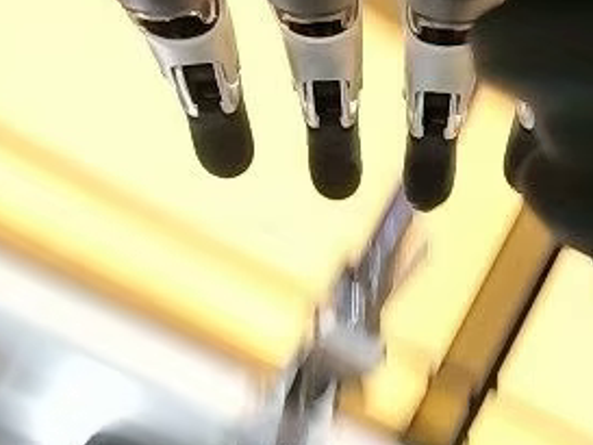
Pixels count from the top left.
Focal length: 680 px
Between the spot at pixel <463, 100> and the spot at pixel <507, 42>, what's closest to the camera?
the spot at pixel <507, 42>
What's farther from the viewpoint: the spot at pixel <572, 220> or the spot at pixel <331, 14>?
the spot at pixel <331, 14>
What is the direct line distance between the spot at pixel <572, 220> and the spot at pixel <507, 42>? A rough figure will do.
2 cm
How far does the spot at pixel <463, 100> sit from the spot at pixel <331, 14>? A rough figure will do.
4 cm
